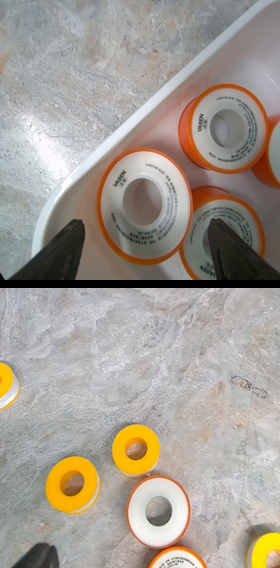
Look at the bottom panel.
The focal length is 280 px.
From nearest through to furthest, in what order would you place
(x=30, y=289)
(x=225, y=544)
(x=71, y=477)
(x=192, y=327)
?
(x=225, y=544), (x=71, y=477), (x=192, y=327), (x=30, y=289)

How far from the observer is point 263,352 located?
0.411 metres

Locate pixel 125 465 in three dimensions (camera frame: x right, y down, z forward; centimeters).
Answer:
(-1.5, 4.1, 35.3)

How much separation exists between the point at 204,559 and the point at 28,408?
0.294 m

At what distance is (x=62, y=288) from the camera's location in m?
0.485

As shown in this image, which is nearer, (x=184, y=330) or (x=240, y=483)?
(x=240, y=483)

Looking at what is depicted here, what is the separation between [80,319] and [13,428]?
188 millimetres

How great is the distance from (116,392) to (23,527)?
19.0 cm

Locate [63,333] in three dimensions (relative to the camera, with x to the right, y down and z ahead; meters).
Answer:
(-0.119, -0.144, 0.452)

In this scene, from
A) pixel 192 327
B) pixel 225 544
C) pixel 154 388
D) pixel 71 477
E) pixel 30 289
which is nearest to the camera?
pixel 225 544

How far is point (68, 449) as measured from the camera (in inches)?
15.37

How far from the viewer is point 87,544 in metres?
0.354

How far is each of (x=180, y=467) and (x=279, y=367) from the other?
0.691 ft

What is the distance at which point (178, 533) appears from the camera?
13.09 inches

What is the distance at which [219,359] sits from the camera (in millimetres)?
414

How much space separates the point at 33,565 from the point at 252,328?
1.455ft

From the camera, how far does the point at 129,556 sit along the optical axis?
34.6cm

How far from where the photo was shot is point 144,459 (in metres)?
0.355

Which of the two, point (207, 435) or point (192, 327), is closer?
point (207, 435)

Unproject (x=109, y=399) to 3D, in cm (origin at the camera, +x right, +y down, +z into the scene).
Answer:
(-4.1, -4.0, 40.8)

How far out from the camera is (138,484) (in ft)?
1.141

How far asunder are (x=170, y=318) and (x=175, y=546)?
0.314 metres

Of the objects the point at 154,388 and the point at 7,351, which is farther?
the point at 7,351
